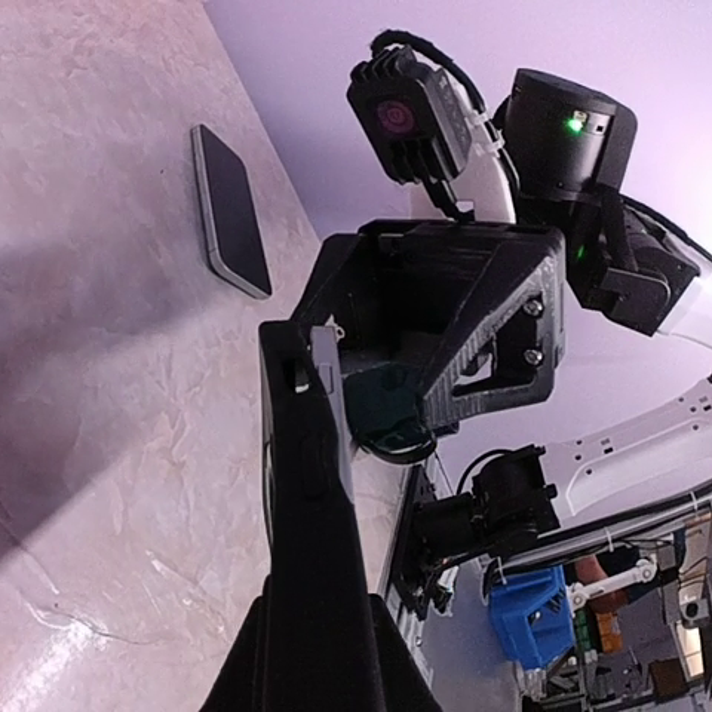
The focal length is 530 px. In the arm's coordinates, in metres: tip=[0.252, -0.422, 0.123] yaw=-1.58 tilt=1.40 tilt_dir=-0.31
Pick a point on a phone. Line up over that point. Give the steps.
Phone: at (230, 226)
Where the gripper would land: (14, 640)
Gap right in the image ≈ 0.053 m
Gap up in the image ≈ 0.300 m
Image right, in the arm's axes = (cos(yaw), sin(yaw)) = (cos(-1.58), sin(-1.58)) = (-0.009, -1.000)
Image up, in the arm's axes = (-sin(yaw), cos(yaw)) = (1.000, -0.009)
Move = gap right × image right + gap up × image up = 0.053 × (-0.009, -1.000) + 0.300 × (1.000, -0.009) = (0.300, -0.056) m
New position = tip + move = (0.252, -0.422) + (0.300, -0.056) = (0.552, -0.478) m
Distance to move = √(0.300² + (-0.056)²) = 0.305 m
Already lined up (within 0.02 m)? 0.305 ≥ 0.02, so no
